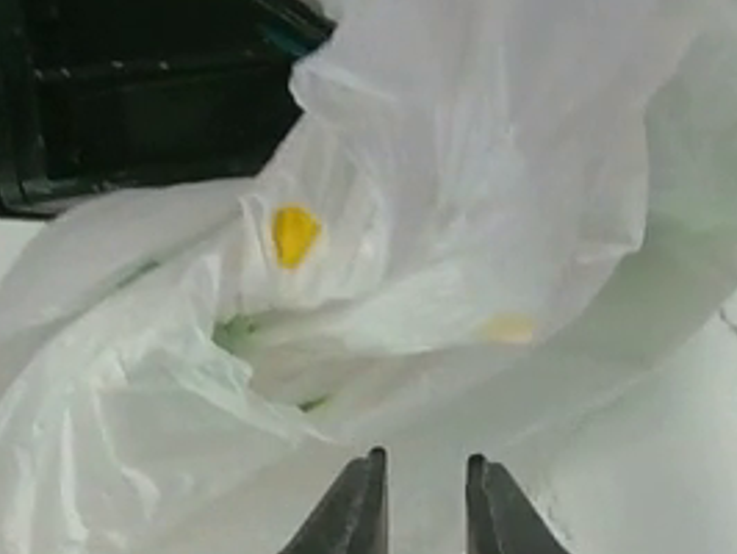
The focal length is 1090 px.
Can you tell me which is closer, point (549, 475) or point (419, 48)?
point (419, 48)

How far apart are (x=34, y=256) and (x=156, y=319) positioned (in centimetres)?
2.7

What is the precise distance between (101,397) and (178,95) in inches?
2.72

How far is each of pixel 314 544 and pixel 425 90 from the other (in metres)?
0.09

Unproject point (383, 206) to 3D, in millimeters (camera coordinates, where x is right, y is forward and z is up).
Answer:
(3, 177, 11)

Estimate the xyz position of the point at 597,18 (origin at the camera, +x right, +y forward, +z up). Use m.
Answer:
(0.042, 0.199, 0.047)

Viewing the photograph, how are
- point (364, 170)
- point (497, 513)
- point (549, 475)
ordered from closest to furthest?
point (497, 513) → point (364, 170) → point (549, 475)

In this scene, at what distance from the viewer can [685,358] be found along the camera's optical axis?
0.41 metres

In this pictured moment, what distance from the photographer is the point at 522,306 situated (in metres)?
0.20

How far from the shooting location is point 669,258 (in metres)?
0.36

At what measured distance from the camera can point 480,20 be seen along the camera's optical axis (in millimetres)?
184

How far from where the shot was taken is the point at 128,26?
0.23 metres

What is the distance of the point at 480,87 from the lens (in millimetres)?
183

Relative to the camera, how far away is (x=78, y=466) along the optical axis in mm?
190

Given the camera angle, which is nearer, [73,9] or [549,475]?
[73,9]

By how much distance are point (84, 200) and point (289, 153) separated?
0.192 ft

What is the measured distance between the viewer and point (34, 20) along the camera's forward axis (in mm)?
218

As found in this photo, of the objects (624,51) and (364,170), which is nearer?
(364,170)

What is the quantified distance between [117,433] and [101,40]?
3.29 inches

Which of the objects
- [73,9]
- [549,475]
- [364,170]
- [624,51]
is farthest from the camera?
[549,475]

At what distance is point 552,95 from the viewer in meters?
0.19

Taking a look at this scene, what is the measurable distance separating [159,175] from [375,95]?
61 mm

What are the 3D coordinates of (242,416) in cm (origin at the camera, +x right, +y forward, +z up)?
(-2.3, 20.1, -2.6)
